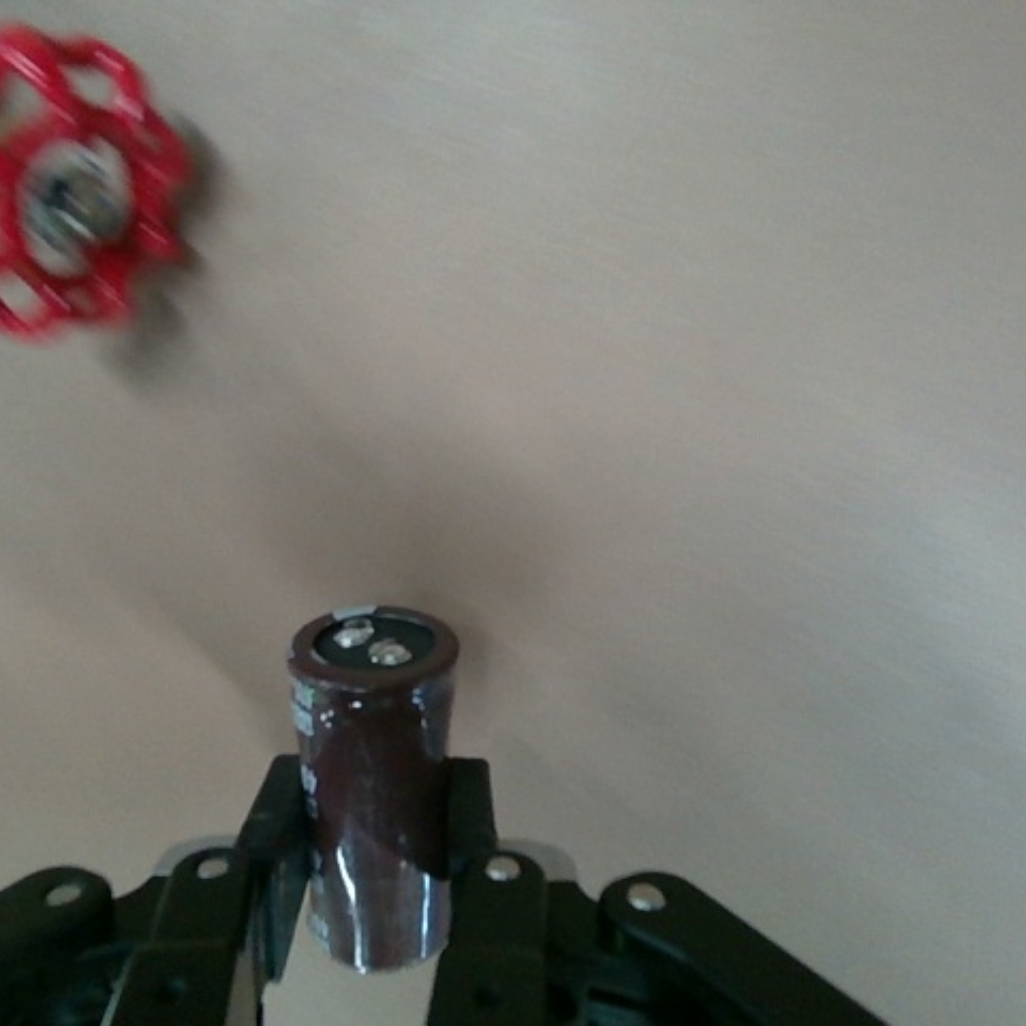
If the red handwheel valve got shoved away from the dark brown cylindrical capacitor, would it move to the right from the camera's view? No
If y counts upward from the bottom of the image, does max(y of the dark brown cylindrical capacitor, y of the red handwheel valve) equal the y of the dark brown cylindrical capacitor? No
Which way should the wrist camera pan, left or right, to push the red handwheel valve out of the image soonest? Right
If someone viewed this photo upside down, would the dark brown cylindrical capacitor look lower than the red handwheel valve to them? No
